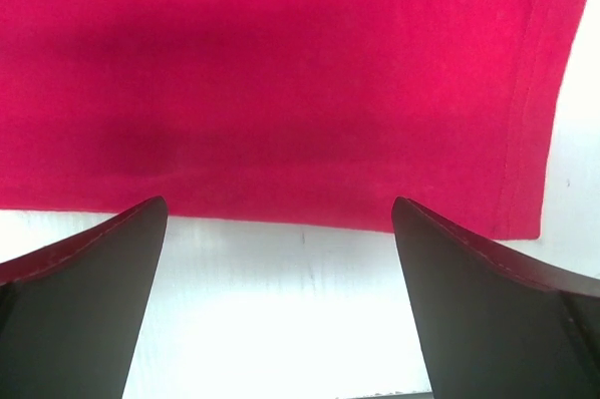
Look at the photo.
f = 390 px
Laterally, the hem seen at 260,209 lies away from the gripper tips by 7 mm to the left.
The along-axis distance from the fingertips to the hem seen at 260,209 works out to 14 mm.
